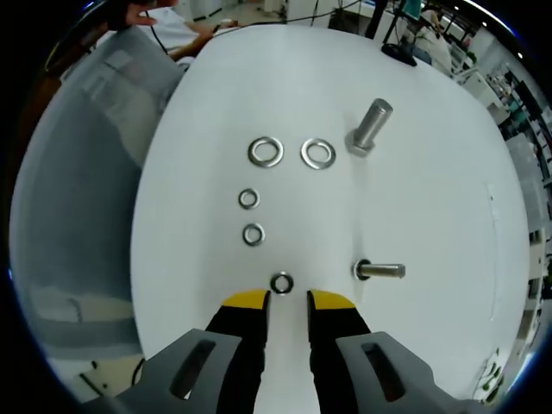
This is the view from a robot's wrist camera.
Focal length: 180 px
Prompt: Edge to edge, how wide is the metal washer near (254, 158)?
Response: 3.4cm.

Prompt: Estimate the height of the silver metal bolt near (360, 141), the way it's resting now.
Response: 6.6cm.

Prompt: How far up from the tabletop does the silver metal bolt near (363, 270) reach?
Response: 6.1cm.

